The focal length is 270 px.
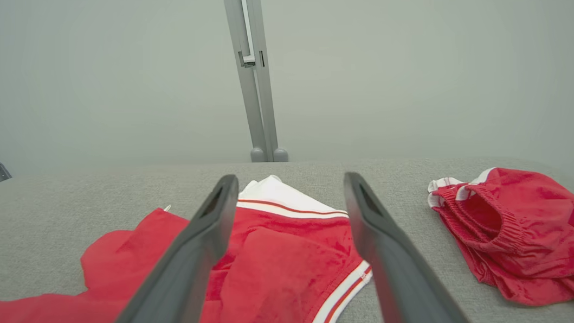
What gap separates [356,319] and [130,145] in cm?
83.0

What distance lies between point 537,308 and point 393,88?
50.9 centimetres

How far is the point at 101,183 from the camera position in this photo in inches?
17.74

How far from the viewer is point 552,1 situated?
0.501 metres

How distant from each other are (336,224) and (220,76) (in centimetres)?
52.2

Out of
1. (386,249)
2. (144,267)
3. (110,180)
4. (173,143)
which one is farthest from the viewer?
(173,143)

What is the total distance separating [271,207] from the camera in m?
0.308

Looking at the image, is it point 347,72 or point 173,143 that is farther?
point 173,143

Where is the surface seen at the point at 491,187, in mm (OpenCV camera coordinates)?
(203, 26, 265)

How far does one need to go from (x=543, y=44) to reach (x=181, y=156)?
0.931 metres

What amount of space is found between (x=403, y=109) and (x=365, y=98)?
0.097 meters

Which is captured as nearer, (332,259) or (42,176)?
(332,259)

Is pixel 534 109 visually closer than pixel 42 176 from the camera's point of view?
No

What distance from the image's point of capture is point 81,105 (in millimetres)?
765

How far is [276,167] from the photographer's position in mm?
446

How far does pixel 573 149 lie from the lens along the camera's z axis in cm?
64.8

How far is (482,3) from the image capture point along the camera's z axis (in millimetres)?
520

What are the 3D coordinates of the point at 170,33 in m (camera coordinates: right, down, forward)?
(-0.280, -0.308, 0.632)

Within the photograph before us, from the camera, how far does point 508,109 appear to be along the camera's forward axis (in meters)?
0.621

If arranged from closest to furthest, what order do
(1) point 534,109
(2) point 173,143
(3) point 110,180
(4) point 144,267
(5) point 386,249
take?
1. (5) point 386,249
2. (4) point 144,267
3. (3) point 110,180
4. (1) point 534,109
5. (2) point 173,143

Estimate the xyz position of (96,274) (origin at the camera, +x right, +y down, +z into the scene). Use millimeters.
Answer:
(-173, 103, 236)

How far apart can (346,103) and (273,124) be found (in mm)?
195

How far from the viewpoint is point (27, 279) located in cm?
28.1
